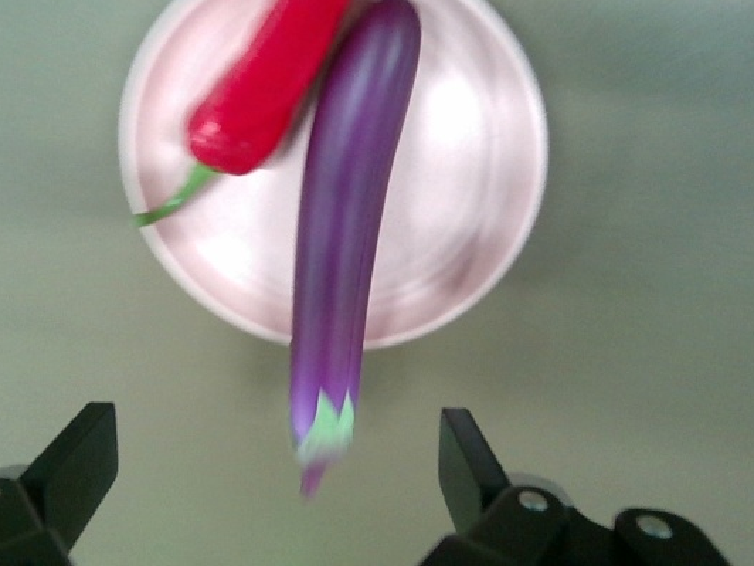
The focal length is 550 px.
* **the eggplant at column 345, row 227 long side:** 0.221 m
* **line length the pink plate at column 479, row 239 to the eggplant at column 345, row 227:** 0.079 m
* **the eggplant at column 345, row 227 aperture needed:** 0.037 m
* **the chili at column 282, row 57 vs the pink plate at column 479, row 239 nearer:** the chili
